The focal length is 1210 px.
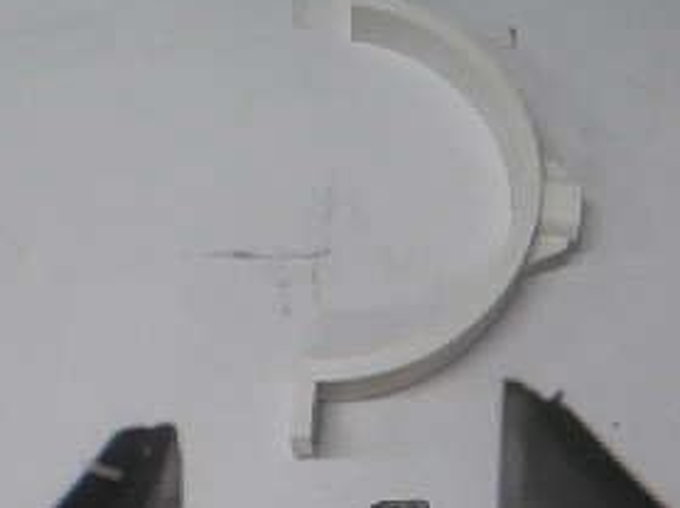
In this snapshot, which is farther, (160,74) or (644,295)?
(160,74)

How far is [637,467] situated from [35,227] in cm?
18.2

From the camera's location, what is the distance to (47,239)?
1.161 ft

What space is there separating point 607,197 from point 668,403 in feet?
0.206

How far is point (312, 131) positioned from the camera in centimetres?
36.6

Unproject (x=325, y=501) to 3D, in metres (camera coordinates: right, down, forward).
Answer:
(-0.004, 0.065, 0.324)

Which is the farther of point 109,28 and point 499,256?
point 109,28

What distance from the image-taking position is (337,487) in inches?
12.82

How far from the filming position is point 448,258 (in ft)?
1.149

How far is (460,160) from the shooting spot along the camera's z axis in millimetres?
363

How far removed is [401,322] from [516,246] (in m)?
0.039

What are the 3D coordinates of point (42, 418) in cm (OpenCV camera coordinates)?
(-8.1, 4.5, 33.4)

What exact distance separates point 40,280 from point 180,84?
0.075 meters

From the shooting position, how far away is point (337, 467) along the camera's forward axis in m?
0.328

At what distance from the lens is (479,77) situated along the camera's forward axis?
360 mm

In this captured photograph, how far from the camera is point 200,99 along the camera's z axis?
37.1cm

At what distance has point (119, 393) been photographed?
1.102 feet

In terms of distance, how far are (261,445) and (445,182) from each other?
0.310 feet

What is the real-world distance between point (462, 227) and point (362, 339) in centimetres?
4.5

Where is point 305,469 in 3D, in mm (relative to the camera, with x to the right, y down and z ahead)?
(-9, 58, 328)
